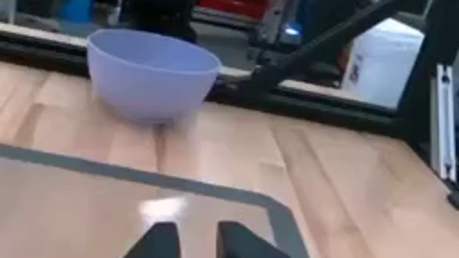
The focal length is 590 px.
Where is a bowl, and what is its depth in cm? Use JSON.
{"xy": [153, 71], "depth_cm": 60.2}
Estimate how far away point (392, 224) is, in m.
0.549
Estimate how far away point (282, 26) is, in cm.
350.4
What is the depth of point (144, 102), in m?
0.633
